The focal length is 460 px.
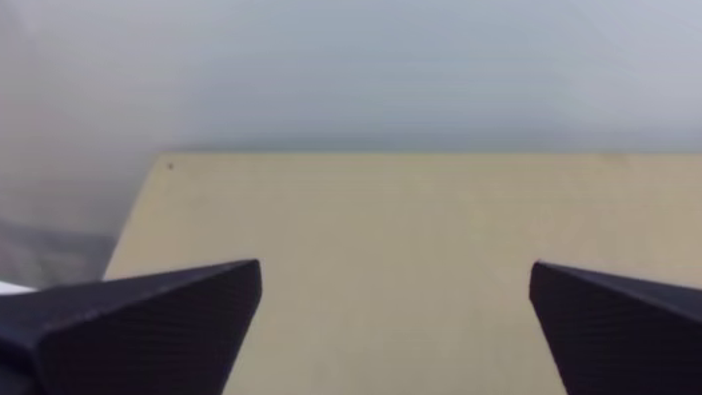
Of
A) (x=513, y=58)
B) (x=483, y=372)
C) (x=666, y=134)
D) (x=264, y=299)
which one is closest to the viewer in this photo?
(x=483, y=372)

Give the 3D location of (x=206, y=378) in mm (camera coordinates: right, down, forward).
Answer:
(-29, 36, 84)

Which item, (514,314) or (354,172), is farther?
(354,172)

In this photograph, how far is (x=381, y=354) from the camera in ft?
1.166

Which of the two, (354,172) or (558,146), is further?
(558,146)

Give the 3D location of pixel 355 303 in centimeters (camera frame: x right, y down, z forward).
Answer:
(0.3, 9.2, 39.3)

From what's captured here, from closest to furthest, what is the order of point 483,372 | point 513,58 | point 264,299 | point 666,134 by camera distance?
point 483,372, point 264,299, point 513,58, point 666,134

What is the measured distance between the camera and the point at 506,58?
509mm

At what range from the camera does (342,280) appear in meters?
0.412

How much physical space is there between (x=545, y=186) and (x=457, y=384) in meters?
0.275

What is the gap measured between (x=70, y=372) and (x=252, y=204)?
44.1 cm

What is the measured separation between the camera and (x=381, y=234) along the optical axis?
454mm

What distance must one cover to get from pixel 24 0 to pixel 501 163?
0.633 m

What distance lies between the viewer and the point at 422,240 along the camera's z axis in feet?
1.462

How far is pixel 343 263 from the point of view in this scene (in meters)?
0.427

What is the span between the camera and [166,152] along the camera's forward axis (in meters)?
0.574

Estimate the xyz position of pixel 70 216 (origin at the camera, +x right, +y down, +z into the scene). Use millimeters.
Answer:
(-458, 41, 651)

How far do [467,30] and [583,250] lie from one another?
0.275 meters

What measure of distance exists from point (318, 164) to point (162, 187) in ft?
0.612

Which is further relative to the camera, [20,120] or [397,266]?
[20,120]

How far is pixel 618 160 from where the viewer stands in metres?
0.538

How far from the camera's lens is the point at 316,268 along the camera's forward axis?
1.385 feet

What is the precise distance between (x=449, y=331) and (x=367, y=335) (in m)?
0.068
